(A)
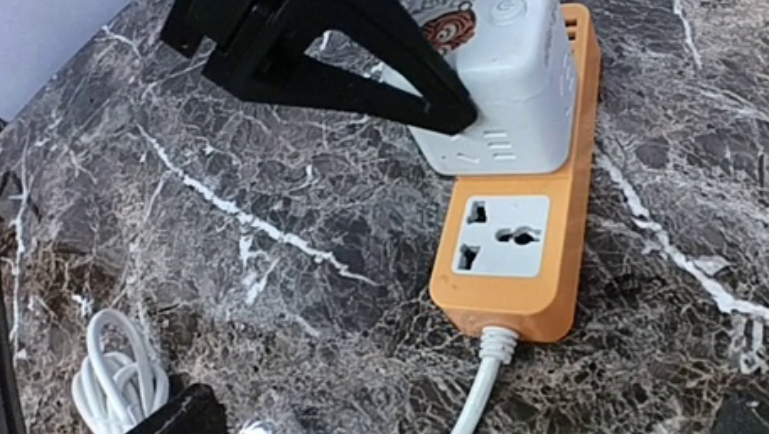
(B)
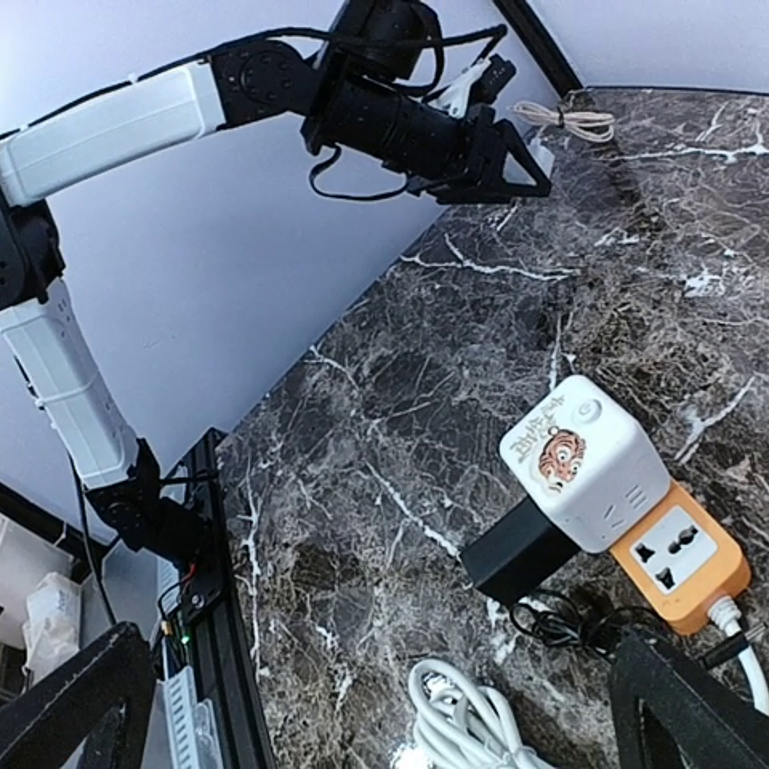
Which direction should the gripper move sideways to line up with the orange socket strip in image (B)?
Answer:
right
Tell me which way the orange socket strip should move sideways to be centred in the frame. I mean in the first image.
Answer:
left
